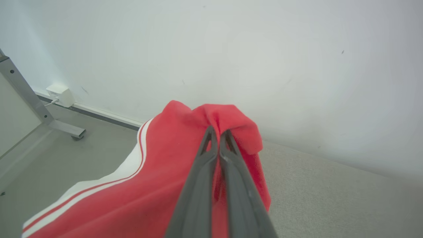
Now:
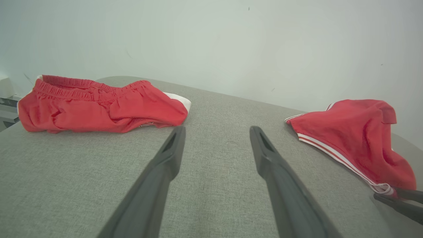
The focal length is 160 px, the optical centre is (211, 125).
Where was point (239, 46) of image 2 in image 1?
[317, 93]
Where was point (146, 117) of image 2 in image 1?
out of view
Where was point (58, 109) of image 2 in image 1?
out of view
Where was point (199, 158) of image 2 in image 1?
out of view
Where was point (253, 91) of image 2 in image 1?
[321, 137]
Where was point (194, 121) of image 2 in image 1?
out of view
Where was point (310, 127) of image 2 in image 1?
out of view
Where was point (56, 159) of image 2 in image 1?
out of view
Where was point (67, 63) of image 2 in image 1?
[118, 90]
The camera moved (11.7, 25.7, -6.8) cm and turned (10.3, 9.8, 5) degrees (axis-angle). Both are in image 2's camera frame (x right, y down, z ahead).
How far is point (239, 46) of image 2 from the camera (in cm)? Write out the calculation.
Same point in image 1: (317, 93)
Lens distortion: small
With the camera's turn undone = (317, 93) rotated by (-10.3, -9.8, -5) degrees = (278, 117)
Disparity in y = 117 − 46 = 71 px
Pixels from centre = 117 − 125 = -8 px
Depth = (focal length × move down − pixels from centre × move ahead) / disparity = (160 × 25.7 − (-8) × (-6.8)) / 71 = (4112 − 54.4) / 71 = 4057.6 / 71 = 57.1 cm
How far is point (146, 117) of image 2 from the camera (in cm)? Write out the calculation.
Same point in image 1: out of view, so can't triangulate
Estimated depth ≈ 25.4 cm
